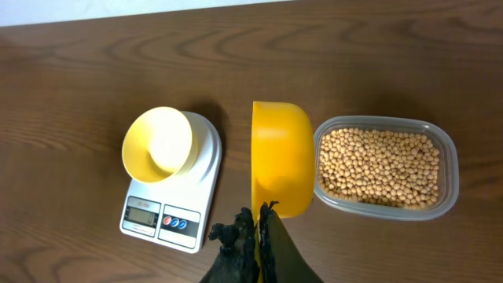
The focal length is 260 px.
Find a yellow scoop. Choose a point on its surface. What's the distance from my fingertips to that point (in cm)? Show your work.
Where the fingertips would meet: pixel (248, 233), depth ≈ 9.5 cm
Yellow scoop: pixel (284, 170), depth ≈ 11.0 cm
Forward = object depth - fingertip depth = 11.0 - 9.5 = 1.5 cm
Right of the fingertips ≈ 1.5 cm
Down from the fingertips ≈ -2.2 cm
Total distance = sqrt(forward^2 + right^2 + down^2) = sqrt(1.5^2 + 1.5^2 + (-2.2)^2) = 3.1 cm
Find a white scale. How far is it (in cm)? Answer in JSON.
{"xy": [167, 207], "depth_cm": 40.9}
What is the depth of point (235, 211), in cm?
40.0
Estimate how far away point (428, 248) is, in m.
0.32
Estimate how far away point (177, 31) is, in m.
0.56
